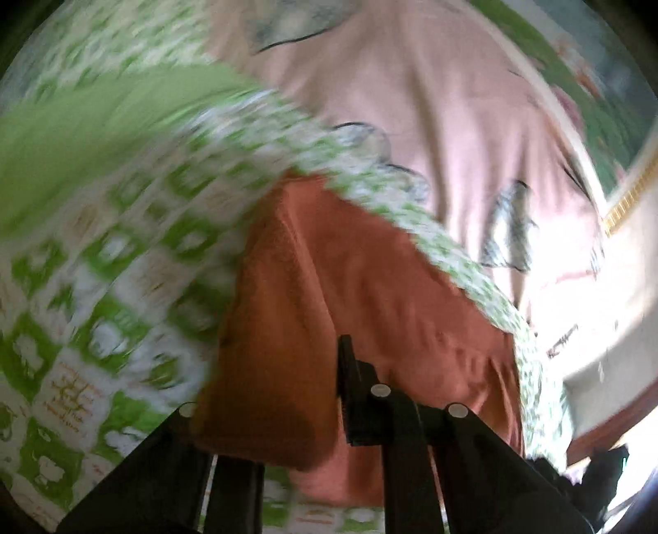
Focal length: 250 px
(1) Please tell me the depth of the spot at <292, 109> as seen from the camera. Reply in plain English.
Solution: It's roughly 33.9 centimeters from the lens.
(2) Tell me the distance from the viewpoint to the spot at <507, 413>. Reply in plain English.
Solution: Its depth is about 25.1 centimeters.
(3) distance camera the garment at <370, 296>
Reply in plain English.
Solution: The garment at <370, 296> sits about 22.9 centimeters away.
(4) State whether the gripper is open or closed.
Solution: Open, with its jaws apart
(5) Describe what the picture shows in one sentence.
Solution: A black robot gripper is at a piece of rust-orange fabric lying on a green and white patterned cloth, with a pink cloth with plaid patches behind it.
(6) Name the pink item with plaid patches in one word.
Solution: Fabric
